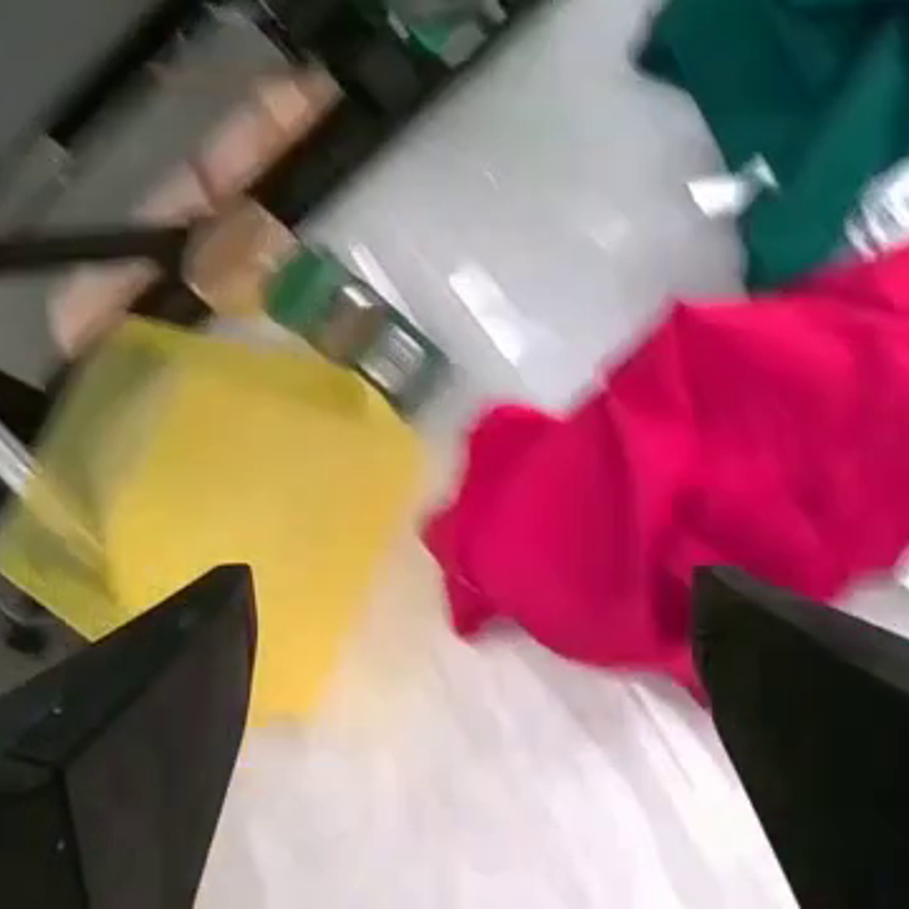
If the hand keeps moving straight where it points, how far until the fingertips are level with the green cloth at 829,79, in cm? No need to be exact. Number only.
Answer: 31
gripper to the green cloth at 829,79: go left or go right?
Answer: right
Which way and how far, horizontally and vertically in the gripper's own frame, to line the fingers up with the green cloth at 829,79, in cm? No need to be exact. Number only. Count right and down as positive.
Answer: 18, -9
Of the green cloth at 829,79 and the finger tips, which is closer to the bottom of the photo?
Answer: the finger tips
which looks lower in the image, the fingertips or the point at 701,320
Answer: the fingertips
